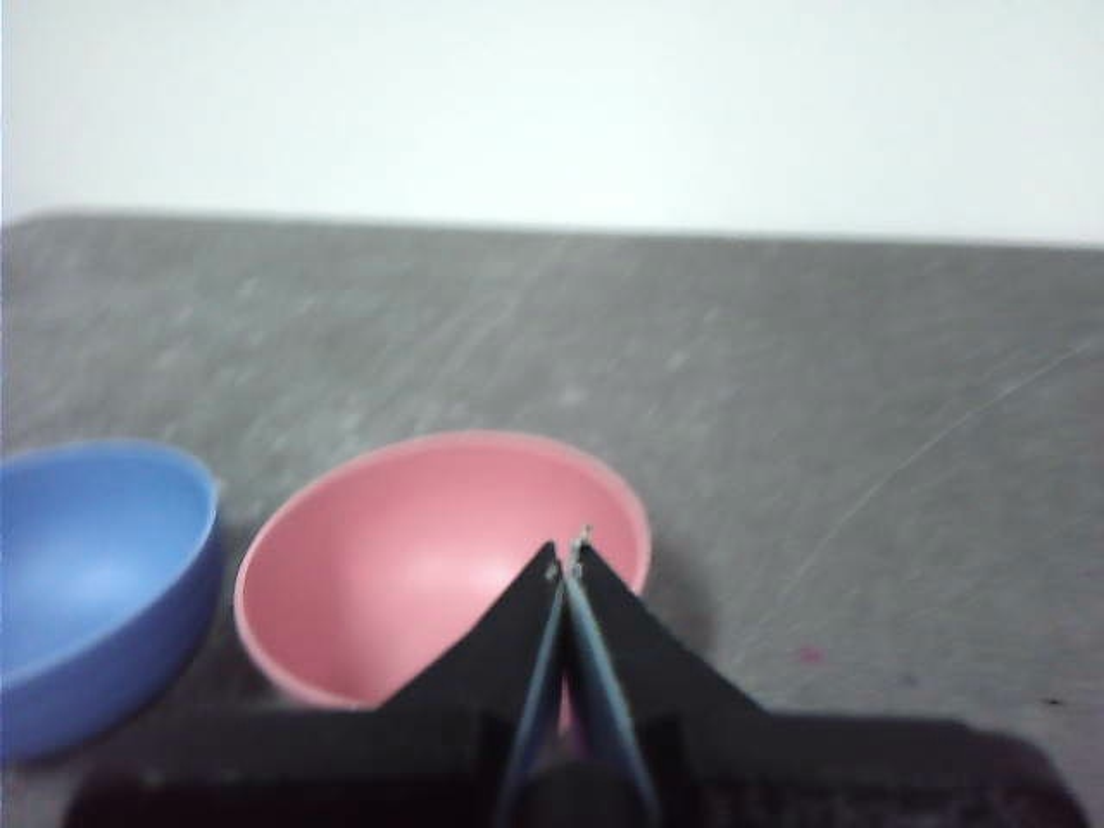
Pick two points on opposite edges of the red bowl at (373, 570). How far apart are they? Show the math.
Physical span ≈ 15.2 cm
Opposite edges: (240, 635), (615, 474)
Span in the image = √((615 - 240)² + (635 - 474)²) = 408 px
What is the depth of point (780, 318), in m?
0.615
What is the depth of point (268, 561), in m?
0.300
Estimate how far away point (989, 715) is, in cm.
30.4
